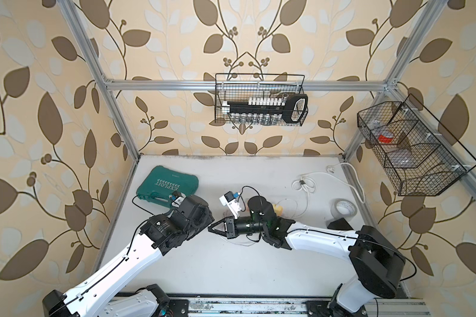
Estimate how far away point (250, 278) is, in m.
0.827
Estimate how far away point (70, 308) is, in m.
0.397
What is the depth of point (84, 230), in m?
0.845
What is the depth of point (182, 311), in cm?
74.9
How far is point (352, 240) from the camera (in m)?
0.483
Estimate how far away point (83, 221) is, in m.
0.850
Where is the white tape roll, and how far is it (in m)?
(340, 208), 1.008 m
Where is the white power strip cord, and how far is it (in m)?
(345, 171), 1.181 m
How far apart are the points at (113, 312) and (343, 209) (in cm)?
94.6
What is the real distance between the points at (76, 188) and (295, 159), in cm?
101.7
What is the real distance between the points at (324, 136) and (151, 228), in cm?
101.6
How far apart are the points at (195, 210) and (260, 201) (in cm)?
20.2
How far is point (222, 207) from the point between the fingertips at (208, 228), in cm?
8.9
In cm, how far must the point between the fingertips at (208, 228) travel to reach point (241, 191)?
17.1
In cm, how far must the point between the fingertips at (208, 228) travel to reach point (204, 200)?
18.7
